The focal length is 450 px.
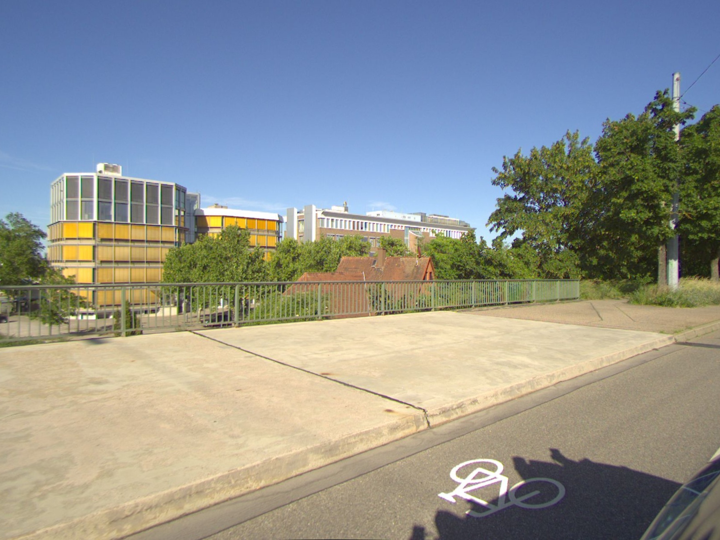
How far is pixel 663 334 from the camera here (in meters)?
10.1

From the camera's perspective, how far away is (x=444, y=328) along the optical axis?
10105 millimetres

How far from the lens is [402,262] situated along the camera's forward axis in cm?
4035

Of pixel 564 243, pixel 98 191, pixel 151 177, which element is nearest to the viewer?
pixel 564 243

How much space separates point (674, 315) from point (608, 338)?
7.40 m

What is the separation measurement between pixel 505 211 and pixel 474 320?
67.3 ft

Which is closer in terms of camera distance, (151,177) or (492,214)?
(492,214)

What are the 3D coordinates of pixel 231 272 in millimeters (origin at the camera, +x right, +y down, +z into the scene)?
(-16162, 360, 55562)

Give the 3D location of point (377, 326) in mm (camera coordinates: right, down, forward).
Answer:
(387, 1232, 10127)

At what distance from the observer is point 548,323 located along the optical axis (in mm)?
11465

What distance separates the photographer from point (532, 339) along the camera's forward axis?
29.2ft

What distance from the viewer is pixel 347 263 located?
144 ft

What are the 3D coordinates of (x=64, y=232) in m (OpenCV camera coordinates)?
(-47.13, -5.68, 68.89)

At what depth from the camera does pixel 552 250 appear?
2882 centimetres

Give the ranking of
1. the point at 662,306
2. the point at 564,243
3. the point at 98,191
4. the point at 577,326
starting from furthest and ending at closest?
the point at 98,191, the point at 564,243, the point at 662,306, the point at 577,326

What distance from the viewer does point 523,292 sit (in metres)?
18.3

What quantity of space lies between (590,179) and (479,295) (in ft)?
59.8

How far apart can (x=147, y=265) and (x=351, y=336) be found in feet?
246

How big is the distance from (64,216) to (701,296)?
79.7 meters

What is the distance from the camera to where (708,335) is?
38.6ft

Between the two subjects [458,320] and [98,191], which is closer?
[458,320]

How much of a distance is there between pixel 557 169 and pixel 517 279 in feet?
41.2

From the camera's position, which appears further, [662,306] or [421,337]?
[662,306]
